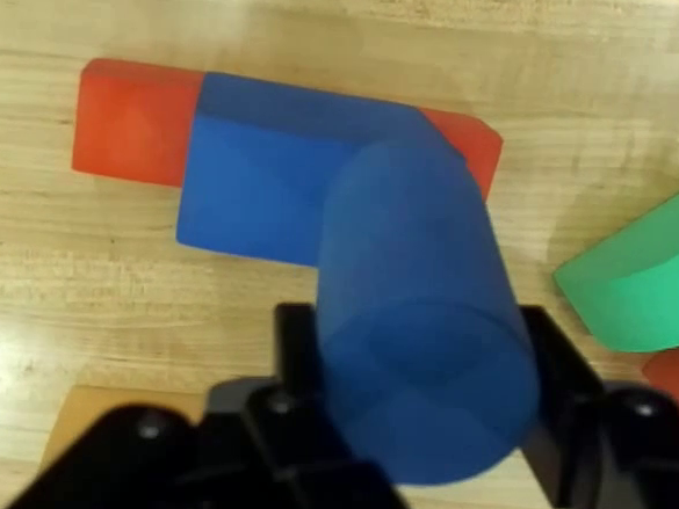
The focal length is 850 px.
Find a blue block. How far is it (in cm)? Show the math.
Pixel: (426, 346)
Edge pixels: (318, 332), (511, 293)
Size in pixels = √((511 − 318)² + (332 − 293)²) = 197 px
True size ≈ 3.4 cm
Distance from the camera = focal length × true size / size in pixels = 850 × 3.4 / 197 = 14.7 cm
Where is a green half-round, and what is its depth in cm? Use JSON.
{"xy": [669, 282], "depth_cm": 31.3}
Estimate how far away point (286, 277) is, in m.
0.357
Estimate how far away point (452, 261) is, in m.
0.149
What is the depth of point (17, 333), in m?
0.367
